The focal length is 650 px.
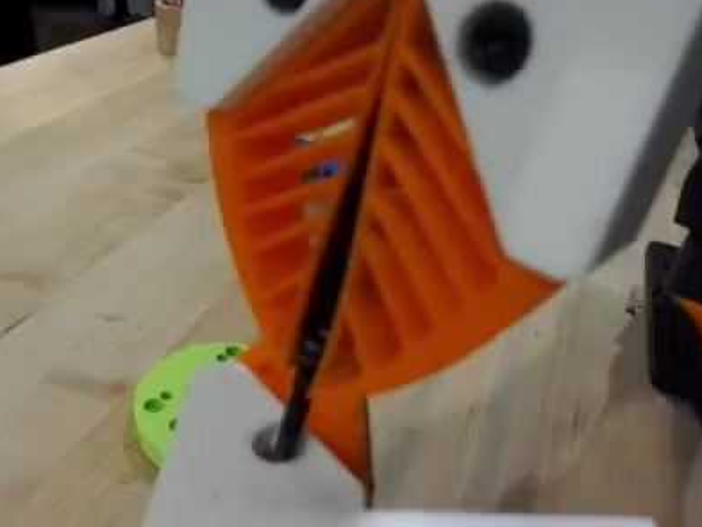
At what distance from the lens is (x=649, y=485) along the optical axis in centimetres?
35.5

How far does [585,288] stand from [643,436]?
15.3cm

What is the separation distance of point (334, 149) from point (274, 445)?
0.066 metres

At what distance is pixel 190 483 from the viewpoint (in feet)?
0.391

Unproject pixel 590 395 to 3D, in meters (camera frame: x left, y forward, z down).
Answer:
(-0.153, 0.410, 0.084)

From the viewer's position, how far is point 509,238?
0.107 metres

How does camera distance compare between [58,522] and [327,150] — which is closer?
[327,150]

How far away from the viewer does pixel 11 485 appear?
30.7 cm

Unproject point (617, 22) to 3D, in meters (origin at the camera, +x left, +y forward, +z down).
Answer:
(-0.037, 0.092, -0.034)

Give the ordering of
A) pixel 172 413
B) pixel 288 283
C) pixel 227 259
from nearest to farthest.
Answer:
pixel 288 283 < pixel 172 413 < pixel 227 259

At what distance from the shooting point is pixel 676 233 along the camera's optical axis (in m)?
0.612

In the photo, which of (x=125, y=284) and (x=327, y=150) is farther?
(x=125, y=284)

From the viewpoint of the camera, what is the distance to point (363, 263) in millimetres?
135

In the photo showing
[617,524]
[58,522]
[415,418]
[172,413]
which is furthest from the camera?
[415,418]

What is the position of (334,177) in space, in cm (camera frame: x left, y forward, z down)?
(0.3, 13.9, -1.8)

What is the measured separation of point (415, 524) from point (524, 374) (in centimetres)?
33.8

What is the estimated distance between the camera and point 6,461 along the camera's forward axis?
31.6 cm

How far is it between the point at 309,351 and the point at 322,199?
35 mm

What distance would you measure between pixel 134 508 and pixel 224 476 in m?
0.212

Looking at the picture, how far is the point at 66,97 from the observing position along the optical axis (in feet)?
2.253

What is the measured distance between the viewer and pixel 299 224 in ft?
0.486

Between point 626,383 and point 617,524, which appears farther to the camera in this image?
point 626,383

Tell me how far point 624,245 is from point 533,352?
1.139 feet
